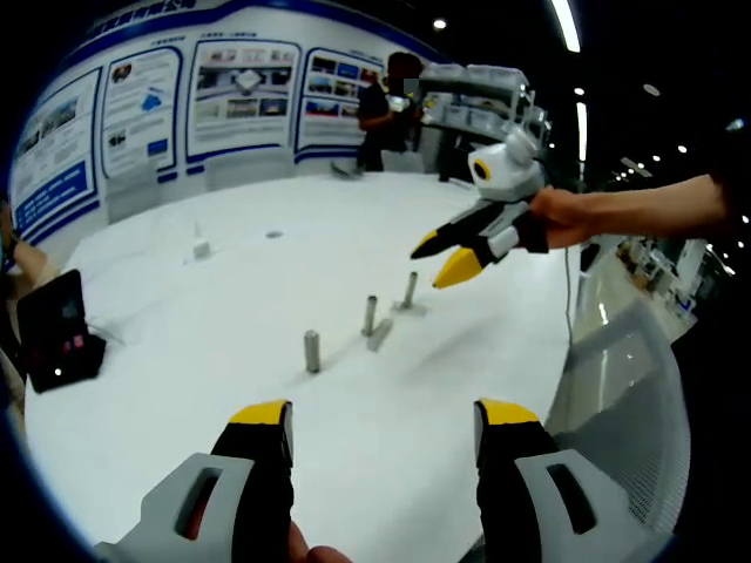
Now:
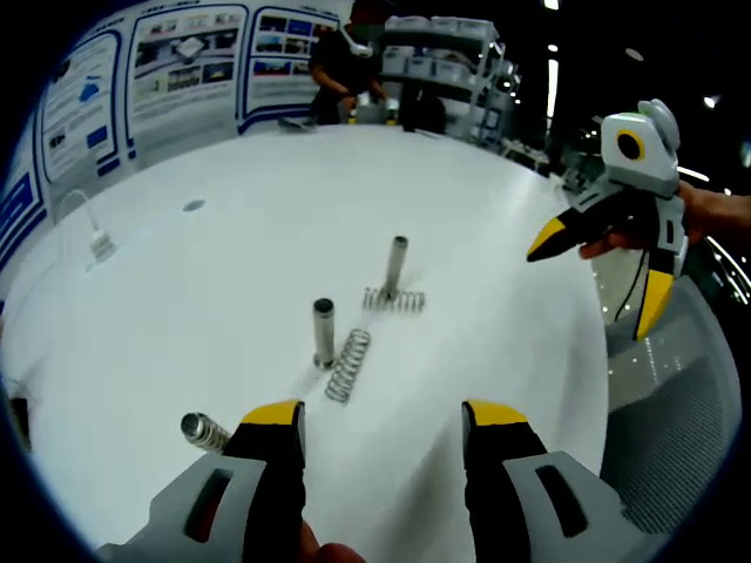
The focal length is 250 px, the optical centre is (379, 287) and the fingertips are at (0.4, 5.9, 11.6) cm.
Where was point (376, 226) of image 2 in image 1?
[403, 260]
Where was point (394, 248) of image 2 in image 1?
[410, 279]
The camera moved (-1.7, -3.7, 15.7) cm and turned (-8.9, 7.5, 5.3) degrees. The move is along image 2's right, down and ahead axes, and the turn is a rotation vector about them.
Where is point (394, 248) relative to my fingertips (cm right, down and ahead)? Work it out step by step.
Match in image 1: (410, 279)
Lens distortion: small
Corrected for the turn = (410, 279) rotated by (8.9, -7.5, -5.3) degrees = (375, 238)
Shift in x = 375 - 394 = -19 px
Pixels from centre = 375 - 379 = -4 px
Depth = (focal length × move right - pixels from centre × move ahead) / shift = (250 × (-1.7) - (-4) × 15.7) / (-19) = (-425 - (-62.8)) / (-19) = -362.2 / (-19) = 19.1 cm
Right of the camera = (x - centre x) × depth / focal length = (394 - 379) × 19.1 / 250 = 1.1 cm
Down from the camera = (y - centre y) × depth / focal length = (248 - 287) × 19.1 / 250 = -3.0 cm
Offset = (right, down, depth) - fingertips = (1.1, -3.0, 19.1) - (0.4, 5.9, 11.6) = (0.7, -8.9, 7.5) cm
Is that point where the fingertips would close? no
